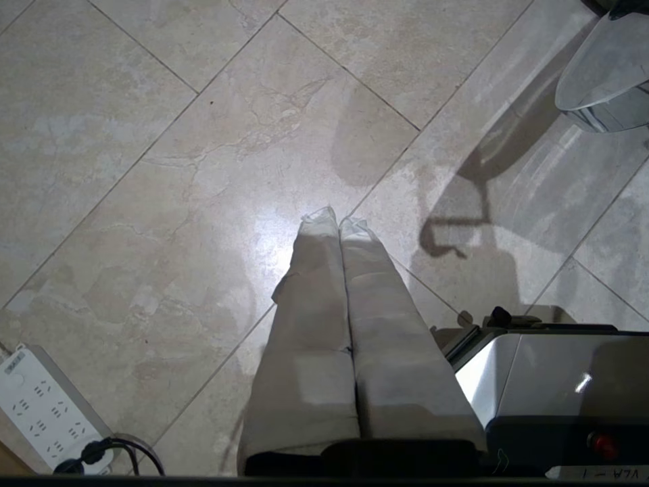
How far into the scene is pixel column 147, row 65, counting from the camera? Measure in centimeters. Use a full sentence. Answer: The distance between the lens and pixel column 147, row 65 is 75.0 cm.
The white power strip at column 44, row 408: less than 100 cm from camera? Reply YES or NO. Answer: YES.
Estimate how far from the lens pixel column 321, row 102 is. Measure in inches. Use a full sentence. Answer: The camera is separated from pixel column 321, row 102 by 30.3 in.
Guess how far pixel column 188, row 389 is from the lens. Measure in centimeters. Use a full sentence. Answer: Along the camera's viewing axis, pixel column 188, row 389 is 70.7 cm out.
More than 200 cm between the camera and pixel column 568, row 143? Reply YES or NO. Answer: NO.
